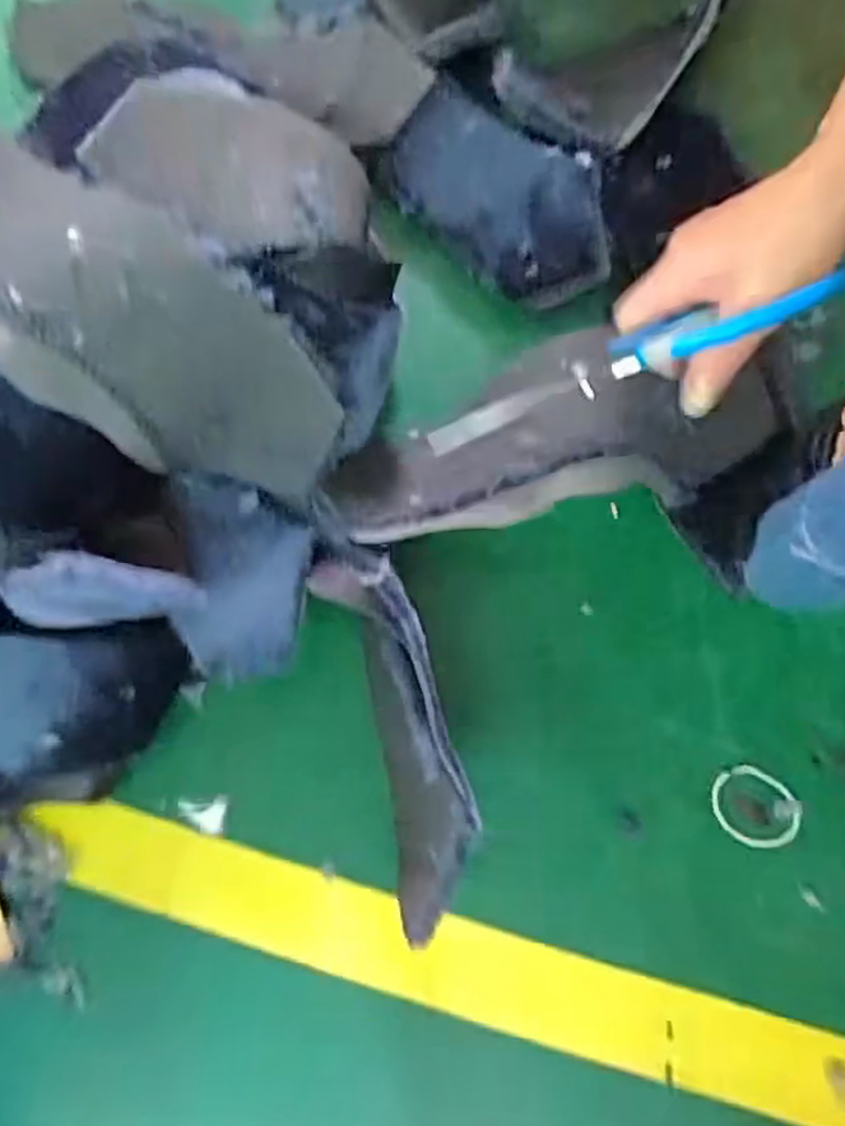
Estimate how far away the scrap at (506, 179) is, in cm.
52.9
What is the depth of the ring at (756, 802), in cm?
45.6
